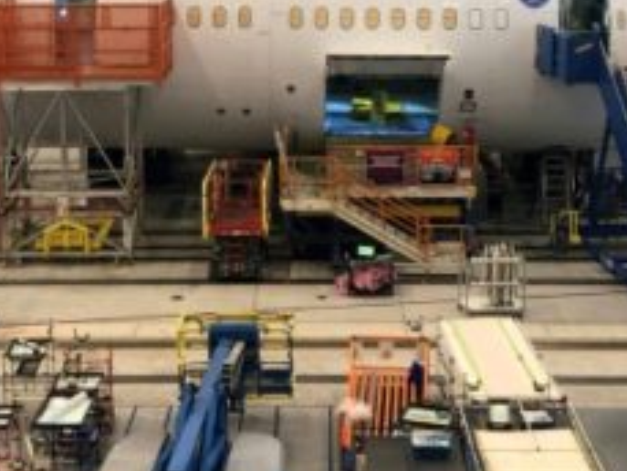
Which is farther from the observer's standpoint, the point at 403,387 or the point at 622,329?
the point at 622,329

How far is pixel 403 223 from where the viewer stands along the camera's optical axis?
2226cm

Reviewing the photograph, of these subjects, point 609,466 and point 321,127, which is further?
point 321,127

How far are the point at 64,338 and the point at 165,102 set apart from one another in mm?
5952

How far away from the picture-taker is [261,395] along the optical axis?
15.9 m

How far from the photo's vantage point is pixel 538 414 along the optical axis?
12994 millimetres

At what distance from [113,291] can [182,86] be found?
13.8 ft

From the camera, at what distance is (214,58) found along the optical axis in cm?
2291

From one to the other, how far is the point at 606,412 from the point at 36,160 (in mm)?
12235

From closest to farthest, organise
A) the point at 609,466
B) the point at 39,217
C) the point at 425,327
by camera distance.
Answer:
the point at 609,466, the point at 425,327, the point at 39,217

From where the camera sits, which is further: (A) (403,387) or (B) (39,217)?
(B) (39,217)

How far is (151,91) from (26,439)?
9.39 m

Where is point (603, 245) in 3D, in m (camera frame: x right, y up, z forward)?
(5.07, -0.16, 23.37)

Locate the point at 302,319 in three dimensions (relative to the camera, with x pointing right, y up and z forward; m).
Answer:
(-0.16, -1.22, 19.58)

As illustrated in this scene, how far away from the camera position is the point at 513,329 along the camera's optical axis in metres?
15.2

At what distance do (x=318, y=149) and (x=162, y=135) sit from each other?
298cm

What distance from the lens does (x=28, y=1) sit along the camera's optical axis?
22.6 metres

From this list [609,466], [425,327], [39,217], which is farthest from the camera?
[39,217]

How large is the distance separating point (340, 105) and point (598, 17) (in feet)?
15.1

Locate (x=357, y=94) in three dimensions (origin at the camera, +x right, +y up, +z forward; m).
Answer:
(0.76, 2.46, 23.08)

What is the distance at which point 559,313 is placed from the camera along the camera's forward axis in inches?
788

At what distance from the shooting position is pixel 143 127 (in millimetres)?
23539

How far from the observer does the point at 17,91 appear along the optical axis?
22.4 metres
